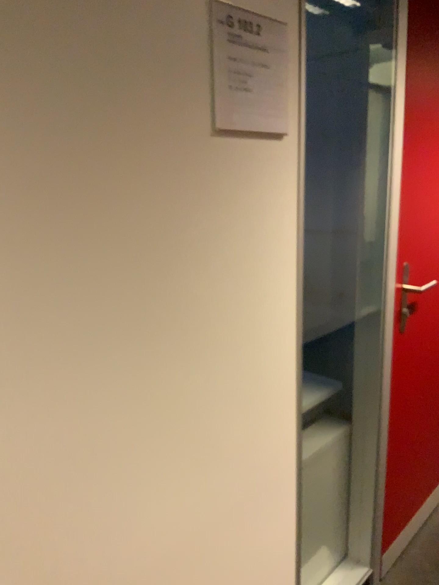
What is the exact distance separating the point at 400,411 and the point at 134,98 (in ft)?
4.72

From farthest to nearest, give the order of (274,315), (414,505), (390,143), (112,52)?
(414,505) > (390,143) > (274,315) > (112,52)

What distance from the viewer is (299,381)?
1.34m

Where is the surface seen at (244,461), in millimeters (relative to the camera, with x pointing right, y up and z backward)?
(57, -380, -1070)

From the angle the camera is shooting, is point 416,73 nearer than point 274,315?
No

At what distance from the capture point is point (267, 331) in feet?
3.53

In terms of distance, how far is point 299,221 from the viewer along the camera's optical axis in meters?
1.14

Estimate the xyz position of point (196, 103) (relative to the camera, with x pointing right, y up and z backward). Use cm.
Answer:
(-4, 31, -84)

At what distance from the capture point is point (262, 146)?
987 mm

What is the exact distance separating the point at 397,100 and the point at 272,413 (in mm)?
944

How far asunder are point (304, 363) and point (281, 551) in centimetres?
154

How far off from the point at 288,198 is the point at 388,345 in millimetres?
746

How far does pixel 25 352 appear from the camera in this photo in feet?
2.19

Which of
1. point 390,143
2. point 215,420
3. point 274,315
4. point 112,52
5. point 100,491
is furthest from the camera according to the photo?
point 390,143

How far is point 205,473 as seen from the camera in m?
0.98

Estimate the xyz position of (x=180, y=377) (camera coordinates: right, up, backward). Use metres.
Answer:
(-0.07, -0.16, -0.89)

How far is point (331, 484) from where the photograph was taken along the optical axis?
5.30 feet

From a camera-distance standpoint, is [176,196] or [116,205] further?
[176,196]

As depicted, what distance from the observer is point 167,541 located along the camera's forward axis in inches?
36.3

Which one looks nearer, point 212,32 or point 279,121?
point 212,32

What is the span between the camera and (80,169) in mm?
690

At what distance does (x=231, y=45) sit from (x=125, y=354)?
57 centimetres

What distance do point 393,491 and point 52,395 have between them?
1597 mm
